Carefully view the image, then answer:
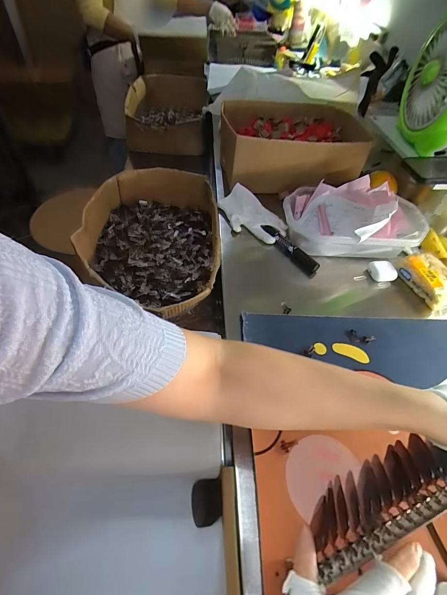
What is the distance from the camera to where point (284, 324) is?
0.495m

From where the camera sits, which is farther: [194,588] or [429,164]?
[429,164]

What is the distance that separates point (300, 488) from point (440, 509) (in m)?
0.133

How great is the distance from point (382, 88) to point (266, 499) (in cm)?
127.3

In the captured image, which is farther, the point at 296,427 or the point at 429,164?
the point at 429,164

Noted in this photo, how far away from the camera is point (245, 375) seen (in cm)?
27.9

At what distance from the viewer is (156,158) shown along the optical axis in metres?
1.229

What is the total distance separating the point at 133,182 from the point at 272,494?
0.711 metres

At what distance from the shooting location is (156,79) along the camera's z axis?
4.561 feet

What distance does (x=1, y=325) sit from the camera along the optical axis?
16.7 cm

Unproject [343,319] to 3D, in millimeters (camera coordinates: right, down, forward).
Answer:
(198, 37, 509)

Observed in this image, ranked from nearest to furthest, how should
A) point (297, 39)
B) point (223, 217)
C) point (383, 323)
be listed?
point (383, 323)
point (223, 217)
point (297, 39)

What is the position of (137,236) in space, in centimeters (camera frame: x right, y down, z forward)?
(-20.2, -14.2, 72.1)

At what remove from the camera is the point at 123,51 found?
1467 mm

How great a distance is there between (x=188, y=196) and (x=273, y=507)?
68.9 centimetres

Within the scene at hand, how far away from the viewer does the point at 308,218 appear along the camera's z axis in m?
0.616

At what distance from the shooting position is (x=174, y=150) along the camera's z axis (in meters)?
1.174

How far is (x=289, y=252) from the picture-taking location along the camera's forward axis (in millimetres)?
613

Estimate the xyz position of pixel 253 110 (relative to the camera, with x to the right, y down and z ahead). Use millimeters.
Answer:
(78, -493, 811)

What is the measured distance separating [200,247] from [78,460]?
1.560 feet

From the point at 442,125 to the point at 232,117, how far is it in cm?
48.7

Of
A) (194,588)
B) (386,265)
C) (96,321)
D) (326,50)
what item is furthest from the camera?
(326,50)

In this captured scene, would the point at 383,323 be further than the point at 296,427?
Yes
